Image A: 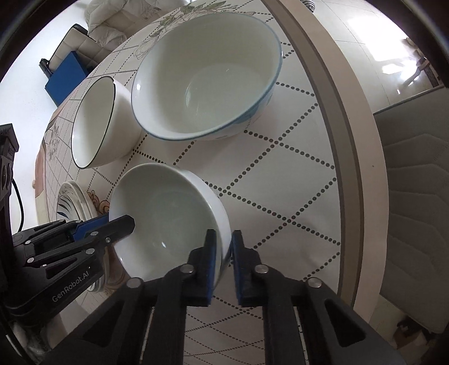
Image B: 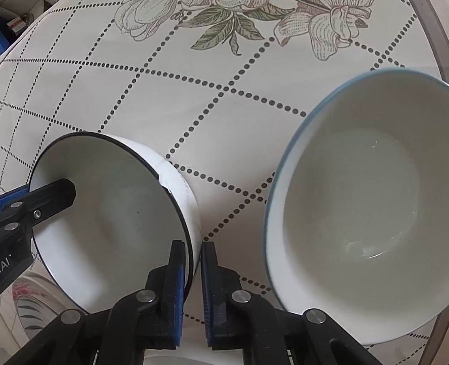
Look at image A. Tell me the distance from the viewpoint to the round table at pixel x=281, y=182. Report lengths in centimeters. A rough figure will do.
14 centimeters from the camera.
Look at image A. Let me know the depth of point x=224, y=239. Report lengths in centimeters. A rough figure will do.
Close to 11 centimeters.
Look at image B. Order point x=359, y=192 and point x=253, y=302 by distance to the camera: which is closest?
Point x=253, y=302 is nearer.
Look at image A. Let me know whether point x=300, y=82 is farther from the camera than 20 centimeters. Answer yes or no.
no
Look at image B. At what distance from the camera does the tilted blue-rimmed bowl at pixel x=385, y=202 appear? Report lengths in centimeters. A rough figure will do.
I'd estimate 13 centimeters.
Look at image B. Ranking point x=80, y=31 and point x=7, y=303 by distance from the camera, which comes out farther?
Point x=7, y=303 is farther.
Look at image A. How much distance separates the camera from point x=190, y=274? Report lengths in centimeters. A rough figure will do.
Its depth is about 7 centimeters.
